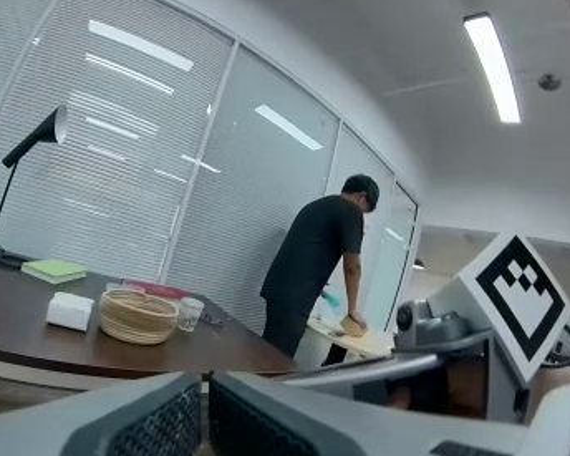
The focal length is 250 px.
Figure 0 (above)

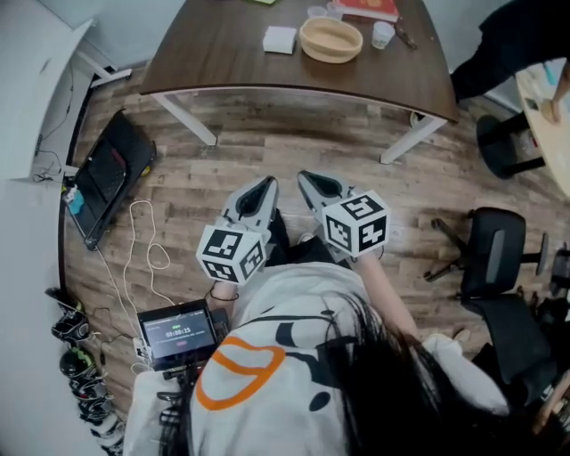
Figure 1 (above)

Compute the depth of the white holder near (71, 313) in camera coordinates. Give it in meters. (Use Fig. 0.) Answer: Roughly 0.39 meters.
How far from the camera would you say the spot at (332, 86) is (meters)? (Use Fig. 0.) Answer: Roughly 2.17 meters.
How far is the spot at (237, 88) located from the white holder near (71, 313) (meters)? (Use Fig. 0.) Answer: Roughly 1.57 meters.
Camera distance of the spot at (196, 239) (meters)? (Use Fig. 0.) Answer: Roughly 1.37 meters.
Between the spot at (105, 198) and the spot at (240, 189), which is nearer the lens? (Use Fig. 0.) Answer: The spot at (105, 198).
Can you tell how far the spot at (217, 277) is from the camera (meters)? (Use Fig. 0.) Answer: Roughly 1.48 meters.
